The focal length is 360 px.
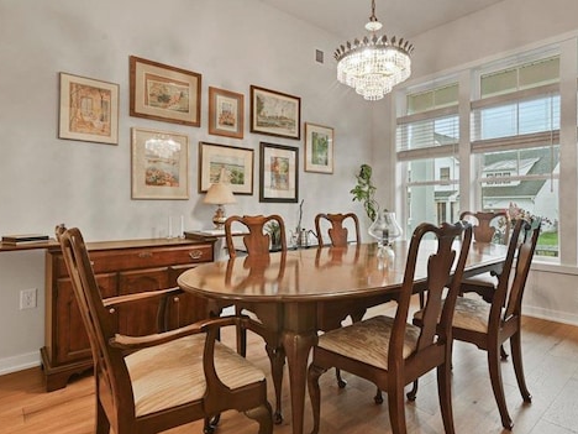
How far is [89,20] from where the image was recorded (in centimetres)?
304

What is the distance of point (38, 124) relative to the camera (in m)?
2.87

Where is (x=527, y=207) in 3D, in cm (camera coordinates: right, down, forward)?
(265, -11, 375)

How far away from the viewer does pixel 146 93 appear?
332 centimetres

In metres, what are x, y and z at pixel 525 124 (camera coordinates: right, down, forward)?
(2.61, -1.02, 3.70)

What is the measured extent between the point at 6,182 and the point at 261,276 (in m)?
2.16

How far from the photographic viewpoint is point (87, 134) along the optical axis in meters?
3.05

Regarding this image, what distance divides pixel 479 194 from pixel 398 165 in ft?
4.06

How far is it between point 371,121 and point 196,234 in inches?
128

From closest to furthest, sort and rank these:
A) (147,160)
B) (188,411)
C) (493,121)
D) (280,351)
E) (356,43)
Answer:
(188,411), (280,351), (356,43), (147,160), (493,121)

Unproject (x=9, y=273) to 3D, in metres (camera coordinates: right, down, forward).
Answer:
(-1.96, 0.40, 2.81)

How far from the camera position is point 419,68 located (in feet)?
15.2

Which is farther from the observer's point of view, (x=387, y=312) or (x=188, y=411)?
(x=387, y=312)

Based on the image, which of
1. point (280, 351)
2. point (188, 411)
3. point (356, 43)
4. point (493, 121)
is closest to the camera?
point (188, 411)

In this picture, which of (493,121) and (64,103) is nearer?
(64,103)

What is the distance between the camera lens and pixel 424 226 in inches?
55.0

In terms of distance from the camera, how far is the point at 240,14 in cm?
391

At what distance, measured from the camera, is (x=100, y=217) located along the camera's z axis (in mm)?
3137

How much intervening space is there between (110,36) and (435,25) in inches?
145

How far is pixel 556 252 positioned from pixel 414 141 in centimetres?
222

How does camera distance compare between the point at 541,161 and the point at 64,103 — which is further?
the point at 541,161

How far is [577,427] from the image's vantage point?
1.76 m

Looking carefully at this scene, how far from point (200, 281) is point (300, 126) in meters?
3.11
